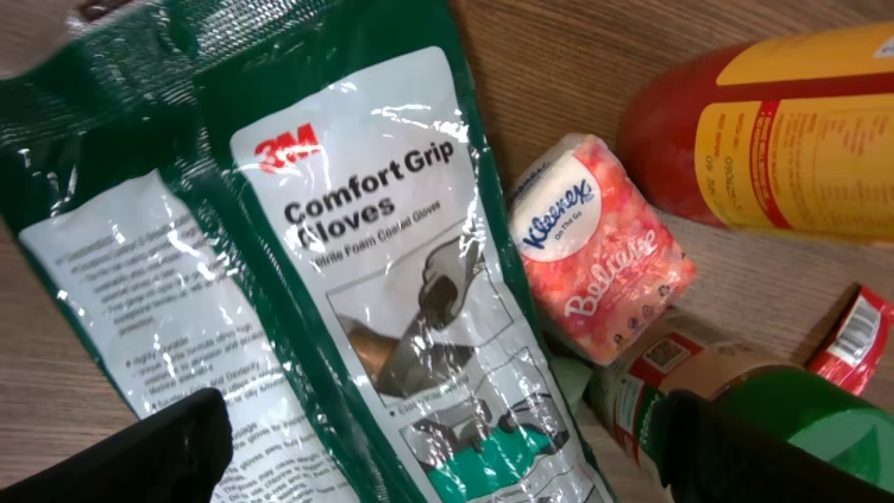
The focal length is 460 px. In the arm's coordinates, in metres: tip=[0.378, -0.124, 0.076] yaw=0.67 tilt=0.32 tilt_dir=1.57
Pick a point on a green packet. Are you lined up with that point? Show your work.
Green packet: at (256, 214)
Going straight down, the gripper lands at: (418, 341)
Gap right in the image ≈ -0.042 m
Gap up in the image ≈ 0.039 m
Image right, in the arm's axes = (cos(yaw), sin(yaw)) = (cos(0.67), sin(0.67)) = (0.784, 0.621)
Image up, in the arm's axes = (-sin(yaw), cos(yaw)) = (-0.621, 0.784)
Move = gap right × image right + gap up × image up = -0.042 × (0.784, 0.621) + 0.039 × (-0.621, 0.784) = (-0.057, 0.004) m
Goal = tip + move = (0.378, -0.124) + (-0.057, 0.004) = (0.321, -0.120) m
Distance to move = √((-0.057)² + 0.004²) = 0.057 m
Lined up (within 0.02 m)? 0.057 ≥ 0.02, so no
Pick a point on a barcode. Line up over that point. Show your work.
Barcode: at (855, 340)
Going straight down, the gripper lands at: (418, 341)
Gap right in the image ≈ 0.224 m
Gap up in the image ≈ -0.033 m
Image right, in the arm's axes = (cos(yaw), sin(yaw)) = (cos(0.67), sin(0.67)) = (0.784, 0.621)
Image up, in the arm's axes = (-sin(yaw), cos(yaw)) = (-0.621, 0.784)
Move = gap right × image right + gap up × image up = 0.224 × (0.784, 0.621) + (-0.033) × (-0.621, 0.784) = (0.196, 0.113) m
Goal = tip + move = (0.378, -0.124) + (0.196, 0.113) = (0.574, -0.011) m
Distance to move = √(0.196² + 0.113²) = 0.226 m
Lined up already (within 0.02 m)? 0.226 ≥ 0.02, so no
